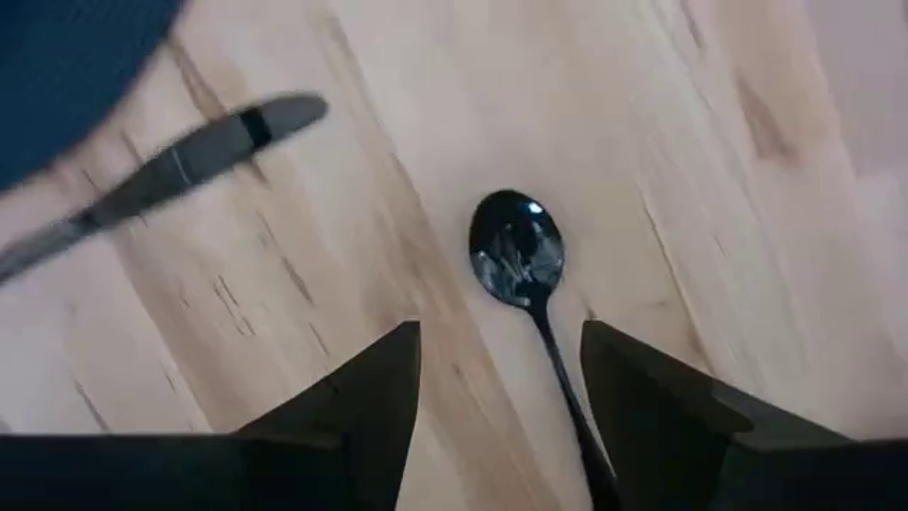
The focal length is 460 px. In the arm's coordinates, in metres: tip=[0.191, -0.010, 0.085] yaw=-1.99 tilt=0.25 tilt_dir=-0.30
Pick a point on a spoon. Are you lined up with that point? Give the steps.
Spoon: at (528, 284)
Going straight down, the gripper lands at: (488, 280)
Error right in the image ≈ 0.017 m
Error up in the image ≈ -0.002 m
Image right, in the arm's axes = (cos(yaw), sin(yaw)) = (cos(-1.99), sin(-1.99)) = (-0.407, -0.913)
Image up, in the arm's axes = (-sin(yaw), cos(yaw)) = (0.913, -0.407)
Move = error right × image right + error up × image up = 0.017 × (-0.407, -0.913) + (-0.002) × (0.913, -0.407) = (-0.009, -0.015) m
Goal = tip + move = (0.191, -0.010) + (-0.009, -0.015) = (0.182, -0.025) m
Distance to move = √((-0.009)² + (-0.015)²) = 0.017 m
Lined up (within 0.02 m)? 0.017 < 0.02, so yes
